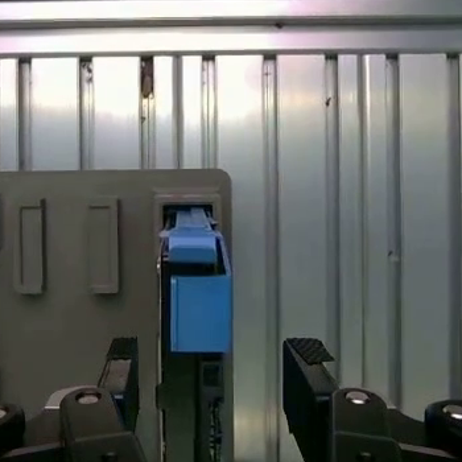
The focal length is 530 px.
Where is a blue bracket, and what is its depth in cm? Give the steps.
Pixel: (199, 298)
Endpoints: (170, 282), (230, 279)
Size in the image = sqrt((230 - 170)^2 + (282 - 279)^2) = 60 px
Real size ≈ 2.0 cm
Distance = focal length * real size / size in the image = 530 * 2.0 / 60 = 17.7 cm
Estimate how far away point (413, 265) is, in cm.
33.8
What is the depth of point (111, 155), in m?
0.339
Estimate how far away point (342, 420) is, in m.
0.107
